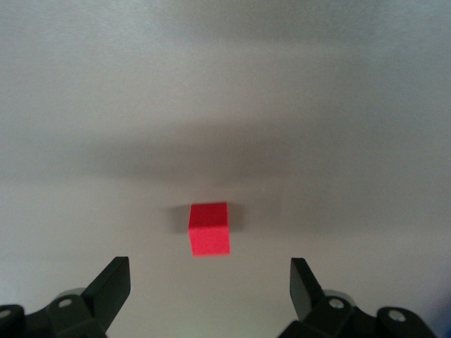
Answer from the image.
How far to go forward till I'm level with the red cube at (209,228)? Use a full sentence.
The forward distance from the fingertips along the approach axis to the red cube at (209,228) is 7 centimetres.
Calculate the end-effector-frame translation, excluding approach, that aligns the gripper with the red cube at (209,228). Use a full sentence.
To center the red cube at (209,228) on the tool axis, the gripper moves 0 centimetres left and 1 centimetre up.
